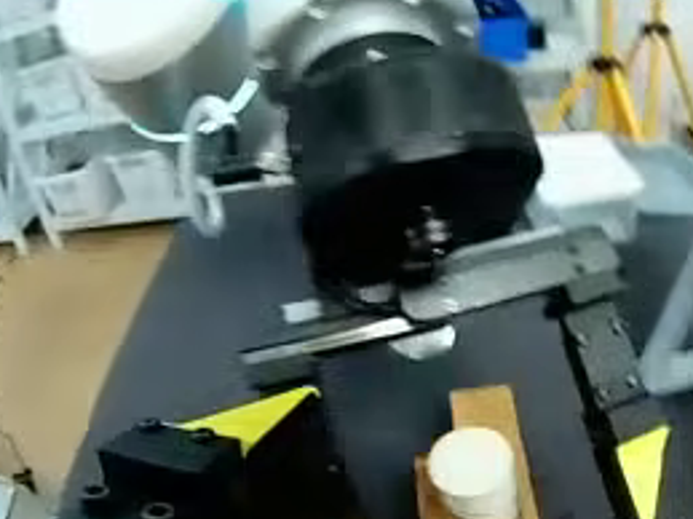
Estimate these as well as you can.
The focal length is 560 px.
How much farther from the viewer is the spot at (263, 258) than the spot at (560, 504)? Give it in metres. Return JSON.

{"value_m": 0.303}

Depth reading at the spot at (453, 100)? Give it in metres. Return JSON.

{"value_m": 0.122}

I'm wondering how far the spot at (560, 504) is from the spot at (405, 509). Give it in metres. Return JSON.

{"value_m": 0.103}

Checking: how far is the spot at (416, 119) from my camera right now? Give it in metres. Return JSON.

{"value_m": 0.120}

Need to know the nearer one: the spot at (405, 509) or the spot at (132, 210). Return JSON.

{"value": "spot at (405, 509)"}

